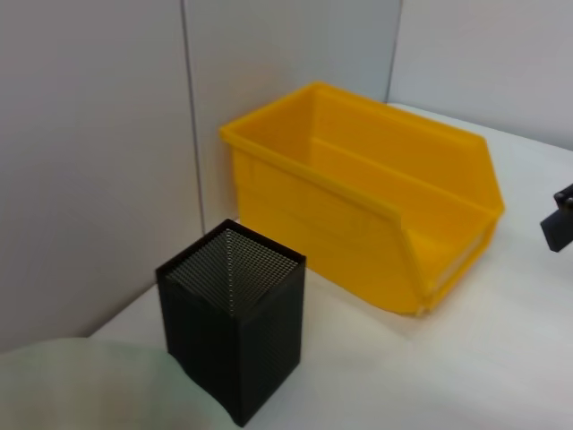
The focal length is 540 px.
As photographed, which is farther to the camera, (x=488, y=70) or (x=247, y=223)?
(x=488, y=70)

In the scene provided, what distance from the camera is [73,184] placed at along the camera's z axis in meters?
0.373

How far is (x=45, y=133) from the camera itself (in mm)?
341

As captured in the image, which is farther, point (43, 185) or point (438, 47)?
point (438, 47)

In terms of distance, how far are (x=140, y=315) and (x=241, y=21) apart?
0.848 ft

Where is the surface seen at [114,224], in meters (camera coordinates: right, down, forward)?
(-0.126, 0.005, 0.416)

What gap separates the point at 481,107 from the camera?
0.731 meters

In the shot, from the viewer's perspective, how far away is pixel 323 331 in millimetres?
452

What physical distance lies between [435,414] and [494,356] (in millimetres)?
77

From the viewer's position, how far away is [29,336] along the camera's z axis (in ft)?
1.281

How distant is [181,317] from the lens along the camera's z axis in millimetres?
357

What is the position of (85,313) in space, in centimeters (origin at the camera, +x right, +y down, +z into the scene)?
(-15.2, 7.5, 42.9)

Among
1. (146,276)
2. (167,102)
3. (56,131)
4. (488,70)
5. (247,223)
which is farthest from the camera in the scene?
(488,70)

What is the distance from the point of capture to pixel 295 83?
1.804 ft

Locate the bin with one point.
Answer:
[358,188]

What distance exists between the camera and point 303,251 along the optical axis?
0.499 m

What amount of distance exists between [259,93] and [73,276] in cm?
23.0

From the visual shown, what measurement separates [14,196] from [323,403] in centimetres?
25.2
